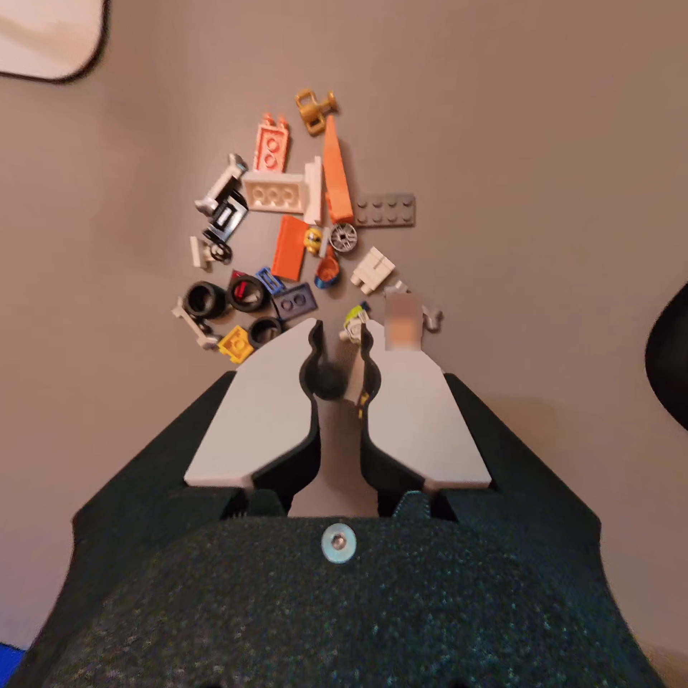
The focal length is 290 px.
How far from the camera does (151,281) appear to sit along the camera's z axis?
17.2cm

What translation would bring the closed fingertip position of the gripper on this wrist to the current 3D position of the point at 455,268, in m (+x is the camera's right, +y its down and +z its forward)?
(0.064, -0.033, 0.018)

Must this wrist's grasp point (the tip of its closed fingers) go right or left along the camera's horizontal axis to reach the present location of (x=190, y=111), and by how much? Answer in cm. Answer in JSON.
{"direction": "left", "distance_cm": 8.5}

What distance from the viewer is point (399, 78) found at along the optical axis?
154mm

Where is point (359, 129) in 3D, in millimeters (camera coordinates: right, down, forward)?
(9, -117, 157)

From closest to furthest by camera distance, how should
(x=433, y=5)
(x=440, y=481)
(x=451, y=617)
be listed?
1. (x=451, y=617)
2. (x=440, y=481)
3. (x=433, y=5)

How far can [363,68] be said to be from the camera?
15.4cm

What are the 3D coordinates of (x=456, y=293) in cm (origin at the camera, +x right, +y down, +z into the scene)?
(6.4, -2.9, 16.3)

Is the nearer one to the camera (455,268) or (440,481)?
(440,481)

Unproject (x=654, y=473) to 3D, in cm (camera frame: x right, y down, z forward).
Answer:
(17.8, 7.4, 16.5)

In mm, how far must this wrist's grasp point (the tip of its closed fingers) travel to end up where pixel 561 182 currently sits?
141

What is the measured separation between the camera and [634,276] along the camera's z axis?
0.513 feet

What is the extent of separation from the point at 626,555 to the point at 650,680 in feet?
0.65

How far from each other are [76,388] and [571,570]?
24.4cm

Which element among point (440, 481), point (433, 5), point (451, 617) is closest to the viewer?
point (451, 617)

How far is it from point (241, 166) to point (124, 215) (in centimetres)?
7.7

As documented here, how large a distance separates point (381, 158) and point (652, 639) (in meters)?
0.33

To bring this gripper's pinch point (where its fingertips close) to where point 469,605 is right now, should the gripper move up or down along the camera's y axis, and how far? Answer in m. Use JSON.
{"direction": "down", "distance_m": 0.048}

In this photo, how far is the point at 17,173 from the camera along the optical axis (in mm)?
169

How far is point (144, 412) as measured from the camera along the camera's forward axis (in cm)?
18.0

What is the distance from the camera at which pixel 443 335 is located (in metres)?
0.17

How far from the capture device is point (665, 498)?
166mm

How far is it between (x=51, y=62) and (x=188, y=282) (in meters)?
0.14

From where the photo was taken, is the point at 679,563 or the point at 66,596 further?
the point at 679,563

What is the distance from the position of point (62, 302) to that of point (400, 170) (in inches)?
8.46

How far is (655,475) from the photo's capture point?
6.51 inches
